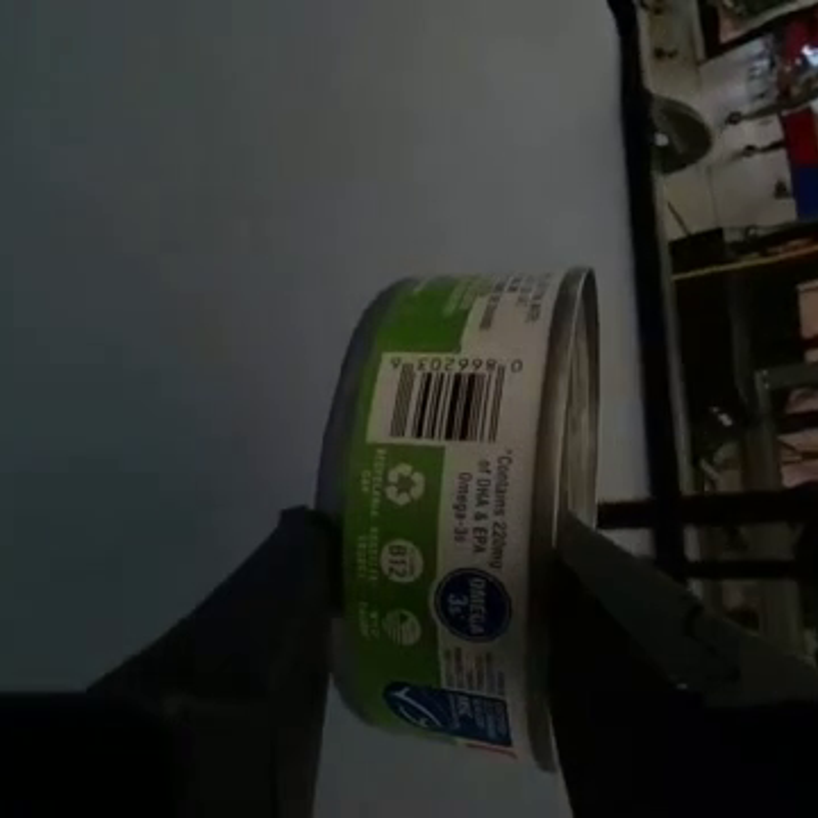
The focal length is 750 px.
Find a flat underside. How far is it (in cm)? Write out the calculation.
Pixel: (339, 491)
Edge pixels: (420, 737), (487, 276)
Apparent span = sqrt((487 - 420)^2 + (737 - 276)^2) = 466 px
Actual span ≈ 6.9 cm
Distance = focal length * actual span / apparent span = 750 * 6.9 / 466 = 11.1 cm
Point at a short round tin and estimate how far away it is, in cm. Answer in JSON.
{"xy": [466, 455], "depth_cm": 9.8}
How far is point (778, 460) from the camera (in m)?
2.429
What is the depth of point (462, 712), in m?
0.099
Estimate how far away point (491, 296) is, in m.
0.113
